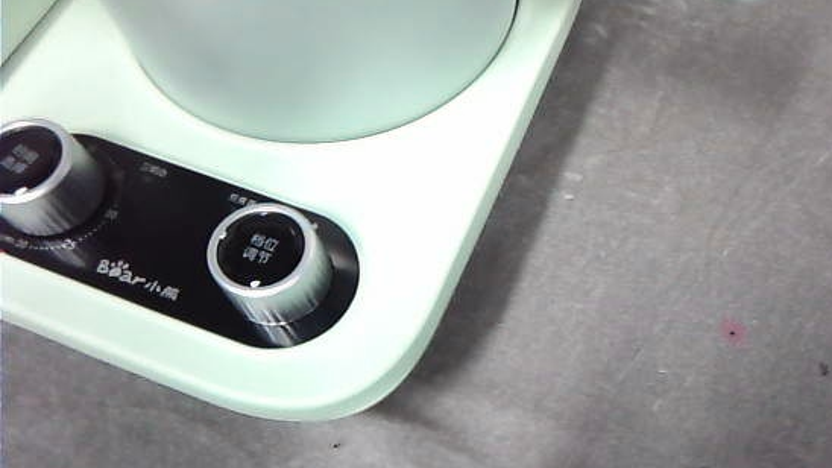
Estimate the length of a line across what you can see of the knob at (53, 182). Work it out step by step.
Actual span ≈ 3.6 cm
Opposite edges: (53, 123), (53, 234)
Apparent span = 234 − 123 = 111 px
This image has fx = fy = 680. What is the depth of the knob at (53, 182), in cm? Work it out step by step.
Depth = focal length × actual span / apparent span = 680 × 3.6 / 111 = 22.1 cm
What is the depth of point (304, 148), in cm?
24.6
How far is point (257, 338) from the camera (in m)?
0.216
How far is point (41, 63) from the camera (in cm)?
25.7
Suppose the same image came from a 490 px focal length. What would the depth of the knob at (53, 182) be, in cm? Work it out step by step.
Depth = focal length × actual span / apparent span = 490 × 3.6 / 111 = 15.9 cm
